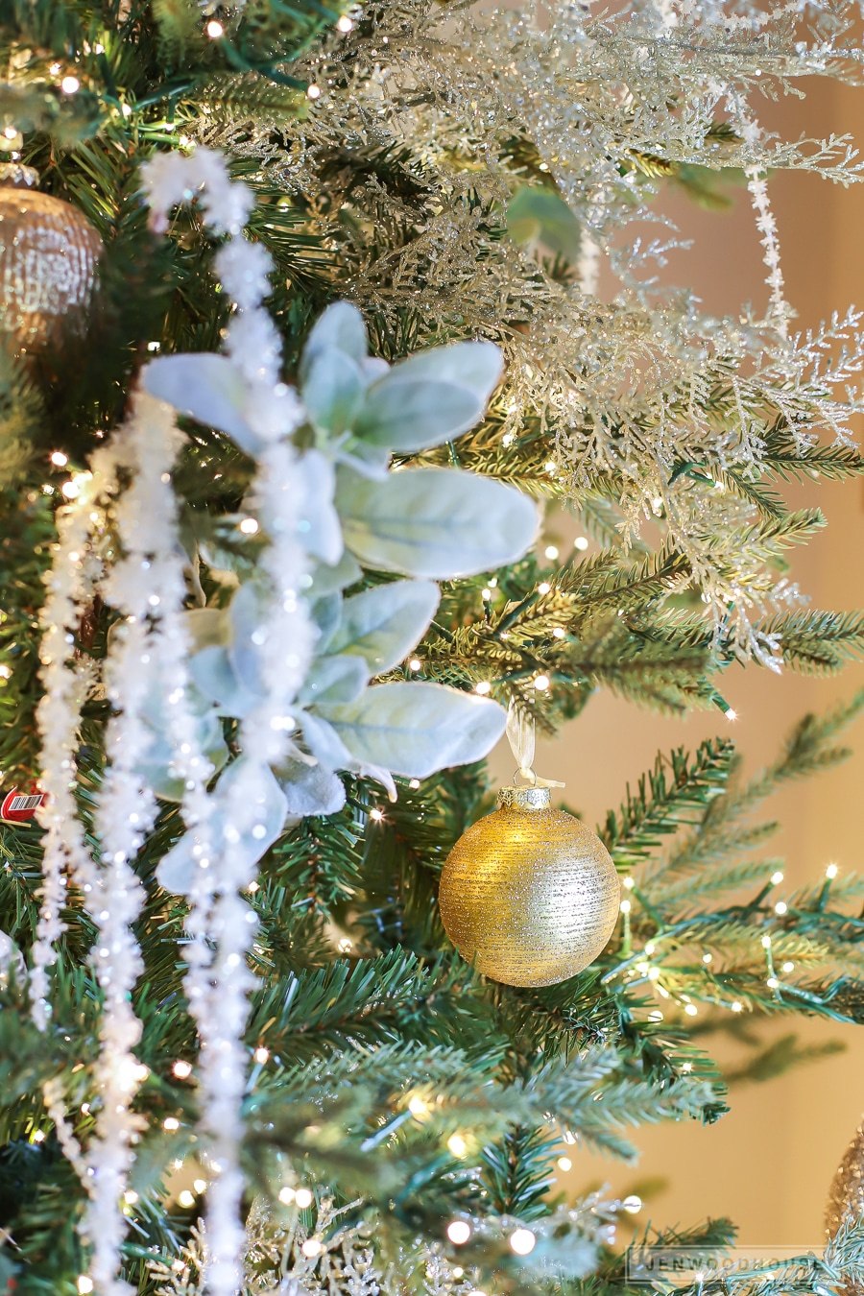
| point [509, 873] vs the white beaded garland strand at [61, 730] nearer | The white beaded garland strand at [61, 730]. |
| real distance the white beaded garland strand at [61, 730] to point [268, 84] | 37 cm. |
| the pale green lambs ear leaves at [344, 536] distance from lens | 54 cm. |
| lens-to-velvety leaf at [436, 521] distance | 52 cm. |
